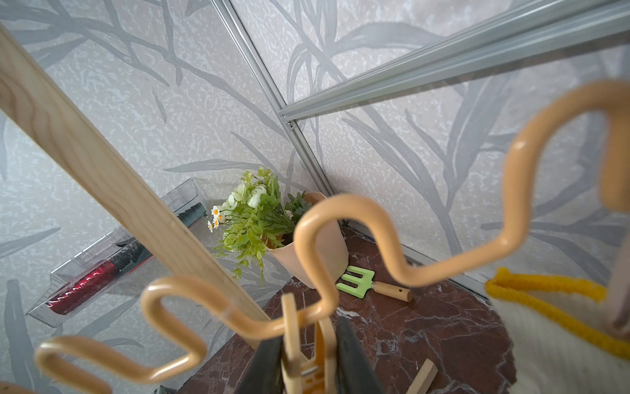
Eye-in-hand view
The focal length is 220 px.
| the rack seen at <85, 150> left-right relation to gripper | Left. |
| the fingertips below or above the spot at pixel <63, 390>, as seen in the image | Above. |
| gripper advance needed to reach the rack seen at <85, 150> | 5.4cm. |
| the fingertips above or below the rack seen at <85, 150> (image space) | Below. |
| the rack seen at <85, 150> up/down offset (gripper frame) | 5.6cm up. |
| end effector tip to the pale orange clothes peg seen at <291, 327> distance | 2.1cm. |
